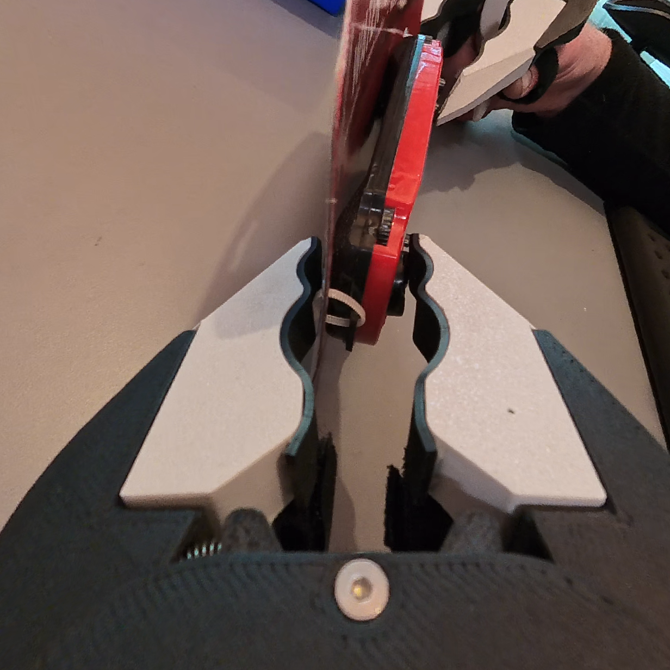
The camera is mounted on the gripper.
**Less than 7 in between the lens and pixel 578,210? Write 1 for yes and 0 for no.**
0

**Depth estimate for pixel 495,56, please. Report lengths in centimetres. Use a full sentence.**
The camera is separated from pixel 495,56 by 20.6 cm.

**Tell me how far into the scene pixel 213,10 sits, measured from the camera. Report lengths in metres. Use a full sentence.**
From the lens, pixel 213,10 is about 0.254 m away.

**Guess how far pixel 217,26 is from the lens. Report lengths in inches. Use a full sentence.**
The depth of pixel 217,26 is 9.8 in.

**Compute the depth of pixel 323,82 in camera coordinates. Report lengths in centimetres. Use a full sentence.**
The depth of pixel 323,82 is 27.5 cm.

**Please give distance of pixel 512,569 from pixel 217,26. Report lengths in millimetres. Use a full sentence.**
The estimated distance from pixel 217,26 to pixel 512,569 is 303 mm.

